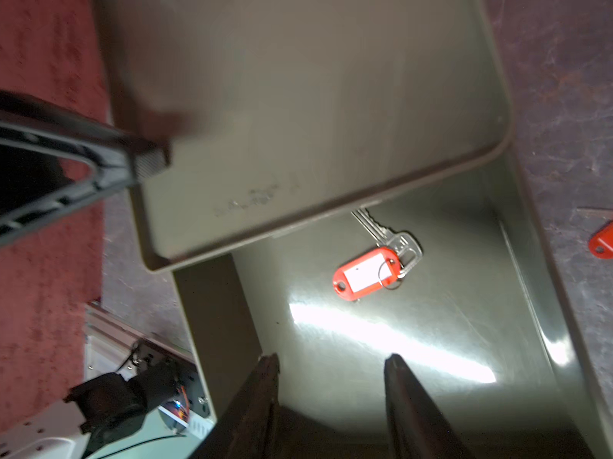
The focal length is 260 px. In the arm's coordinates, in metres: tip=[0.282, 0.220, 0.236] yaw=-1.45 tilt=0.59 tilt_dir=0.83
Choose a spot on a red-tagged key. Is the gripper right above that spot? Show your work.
Red-tagged key: at (371, 271)
Spot straight below the gripper: (379, 304)
Offset right in the picture ≈ -0.004 m
Offset up in the picture ≈ 0.021 m
Picture right, in the arm's axes = (cos(yaw), sin(yaw)) = (cos(-1.45), sin(-1.45)) = (0.121, -0.993)
Picture up, in the arm's axes = (-sin(yaw), cos(yaw)) = (0.993, 0.121)
Move = offset right * picture right + offset up * picture up = -0.004 * (0.121, -0.993) + 0.021 * (0.993, 0.121) = (0.020, 0.007) m
New position = tip + move = (0.282, 0.220) + (0.020, 0.007) = (0.302, 0.227) m
Length of the move = sqrt(0.020^2 + 0.007^2) = 0.021 m
Lined up (within 0.02 m)? 0.021 >= 0.02, so no
